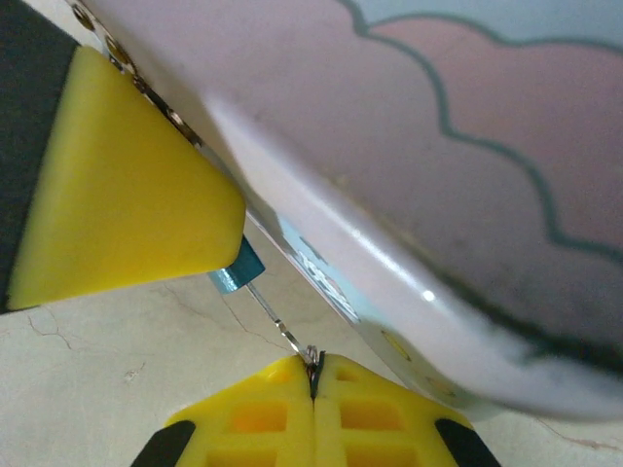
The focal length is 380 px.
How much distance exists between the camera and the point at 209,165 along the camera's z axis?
72mm

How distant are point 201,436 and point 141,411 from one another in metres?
0.111

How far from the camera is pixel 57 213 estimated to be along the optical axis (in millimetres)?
50

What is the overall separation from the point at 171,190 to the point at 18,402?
175 millimetres

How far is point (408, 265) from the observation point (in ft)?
0.110

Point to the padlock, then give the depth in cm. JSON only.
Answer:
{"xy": [236, 271], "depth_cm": 8.2}

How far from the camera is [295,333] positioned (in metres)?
0.140

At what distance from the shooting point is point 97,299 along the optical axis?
173mm

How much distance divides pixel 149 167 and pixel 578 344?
0.191 feet

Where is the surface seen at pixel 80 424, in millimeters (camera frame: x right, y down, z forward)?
(-95, 80, 159)

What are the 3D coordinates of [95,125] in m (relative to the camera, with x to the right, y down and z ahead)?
(-0.029, -0.015, 0.053)

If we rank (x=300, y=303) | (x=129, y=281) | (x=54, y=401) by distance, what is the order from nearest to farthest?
(x=129, y=281) → (x=300, y=303) → (x=54, y=401)

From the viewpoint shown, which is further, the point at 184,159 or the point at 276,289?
the point at 276,289

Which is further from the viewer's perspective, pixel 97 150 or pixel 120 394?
pixel 120 394

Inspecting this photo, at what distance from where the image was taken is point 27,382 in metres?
0.173

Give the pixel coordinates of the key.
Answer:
(295,342)

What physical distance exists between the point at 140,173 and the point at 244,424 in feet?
0.164

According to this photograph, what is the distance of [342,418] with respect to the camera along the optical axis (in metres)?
0.071

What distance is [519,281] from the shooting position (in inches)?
1.20
